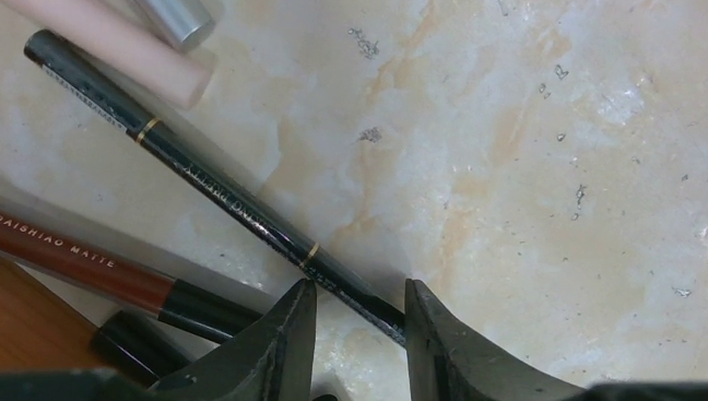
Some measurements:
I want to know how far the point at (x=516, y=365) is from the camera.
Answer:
It's 0.077 m away.
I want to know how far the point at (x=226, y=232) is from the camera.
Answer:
It's 0.147 m away.
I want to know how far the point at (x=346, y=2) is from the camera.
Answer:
It's 0.132 m away.
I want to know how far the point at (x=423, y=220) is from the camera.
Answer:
It's 0.148 m away.
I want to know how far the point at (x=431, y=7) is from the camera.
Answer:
It's 0.133 m away.
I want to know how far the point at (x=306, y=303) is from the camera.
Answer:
It's 0.117 m away.
